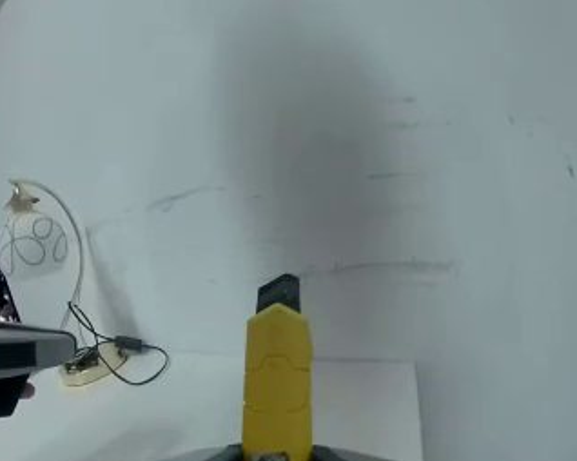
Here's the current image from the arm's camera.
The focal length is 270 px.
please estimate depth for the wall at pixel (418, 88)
33.0cm.

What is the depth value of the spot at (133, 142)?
48.4cm.

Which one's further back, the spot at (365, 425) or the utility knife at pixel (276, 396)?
The spot at (365, 425).

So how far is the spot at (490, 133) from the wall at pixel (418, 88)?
10.3cm.

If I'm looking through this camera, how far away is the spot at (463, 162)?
31.8cm.

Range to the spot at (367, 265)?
36.4cm.

